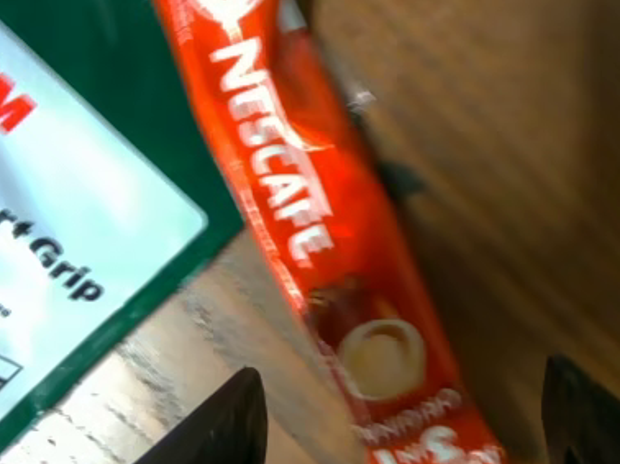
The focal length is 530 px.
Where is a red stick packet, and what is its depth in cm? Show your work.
Location: (286, 143)
Endpoints: (259, 242), (382, 191)
Apparent size = sqrt((382 - 259)**2 + (242 - 191)**2) = 133 px
Real size ~ 2.8 cm
Depth = focal length * real size / apparent size = 530 * 2.8 / 133 = 11.2 cm
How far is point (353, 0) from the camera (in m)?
0.123
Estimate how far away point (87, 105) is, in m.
0.108
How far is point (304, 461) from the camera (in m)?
0.126
